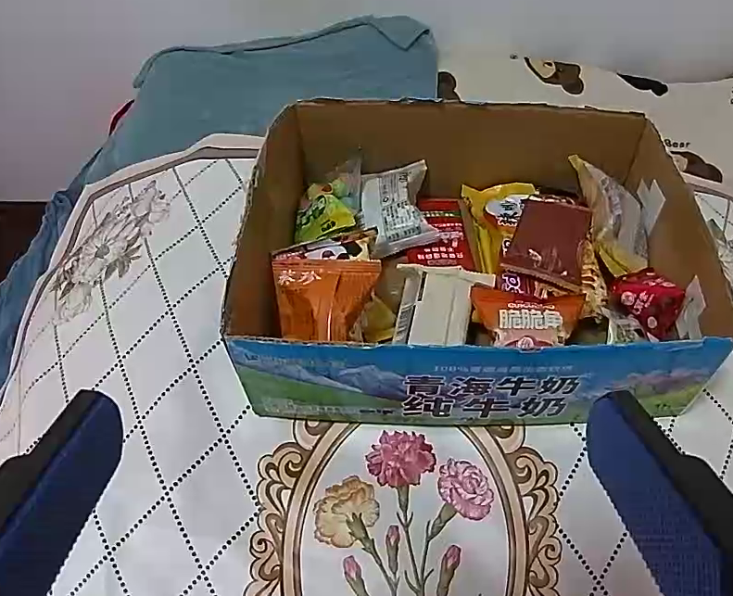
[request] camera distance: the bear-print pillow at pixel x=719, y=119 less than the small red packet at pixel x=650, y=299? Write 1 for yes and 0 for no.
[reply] 0
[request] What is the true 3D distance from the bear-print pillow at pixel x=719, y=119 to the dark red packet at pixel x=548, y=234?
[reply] 90.7 cm.
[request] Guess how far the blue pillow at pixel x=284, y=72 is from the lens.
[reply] 117.3 cm.
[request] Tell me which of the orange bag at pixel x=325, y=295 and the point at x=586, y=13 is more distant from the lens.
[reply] The point at x=586, y=13.
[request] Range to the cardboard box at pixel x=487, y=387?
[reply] 35.0 cm.
